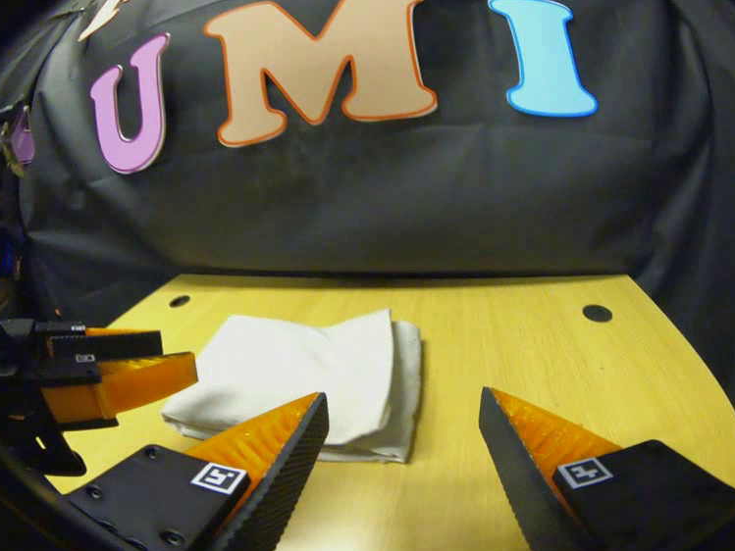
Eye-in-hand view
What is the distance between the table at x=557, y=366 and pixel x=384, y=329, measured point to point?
24.7 centimeters
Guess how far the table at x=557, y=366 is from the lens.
35.5 centimeters
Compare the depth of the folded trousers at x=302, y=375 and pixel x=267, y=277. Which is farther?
pixel x=267, y=277
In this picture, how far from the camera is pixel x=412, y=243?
57.3 centimeters
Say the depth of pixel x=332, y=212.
56.7 centimeters
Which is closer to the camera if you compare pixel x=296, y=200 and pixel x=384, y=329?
pixel x=384, y=329
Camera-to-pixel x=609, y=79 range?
32.1 centimeters
